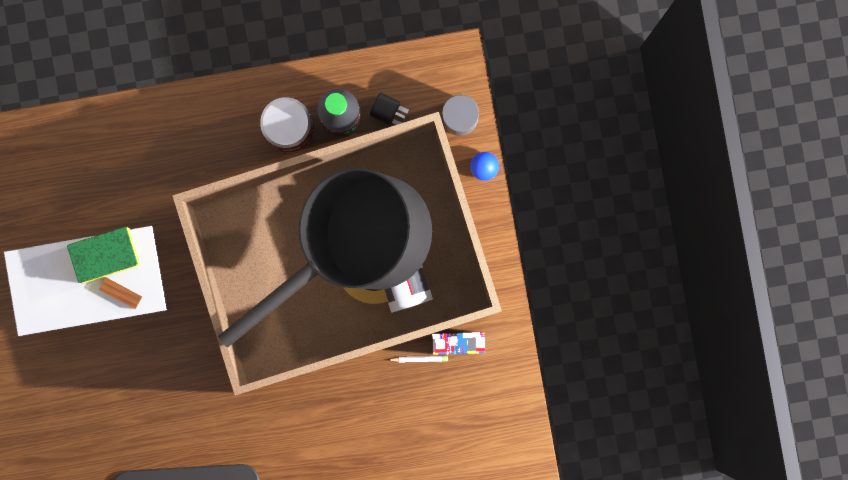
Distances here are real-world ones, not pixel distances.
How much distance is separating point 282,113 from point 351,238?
210 mm

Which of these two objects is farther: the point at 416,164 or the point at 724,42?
the point at 724,42

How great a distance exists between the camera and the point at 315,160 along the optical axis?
365.2 cm

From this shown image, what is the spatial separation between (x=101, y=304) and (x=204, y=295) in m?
0.149

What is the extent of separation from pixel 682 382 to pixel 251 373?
1.114m

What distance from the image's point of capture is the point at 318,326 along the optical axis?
3.768 m

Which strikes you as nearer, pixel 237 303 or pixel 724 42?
pixel 237 303

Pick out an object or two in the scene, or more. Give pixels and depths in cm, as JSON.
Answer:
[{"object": "pencil", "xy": [420, 359], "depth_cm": 376.1}, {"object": "can", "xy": [287, 125], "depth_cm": 367.2}]

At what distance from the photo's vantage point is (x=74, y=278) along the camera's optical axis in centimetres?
361.4

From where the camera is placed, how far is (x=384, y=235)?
363.2 centimetres

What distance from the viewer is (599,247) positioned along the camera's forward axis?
4.615 m

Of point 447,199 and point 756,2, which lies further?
point 756,2

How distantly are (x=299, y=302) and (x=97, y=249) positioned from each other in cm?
34.5

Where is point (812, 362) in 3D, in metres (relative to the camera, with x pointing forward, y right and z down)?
(4.606, 0.710, 0.224)

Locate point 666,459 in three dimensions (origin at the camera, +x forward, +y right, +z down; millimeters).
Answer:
(4600, 443, 401)

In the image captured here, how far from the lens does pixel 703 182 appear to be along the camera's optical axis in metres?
4.012

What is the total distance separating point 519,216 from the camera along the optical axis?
4617 mm

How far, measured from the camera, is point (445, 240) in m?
3.772
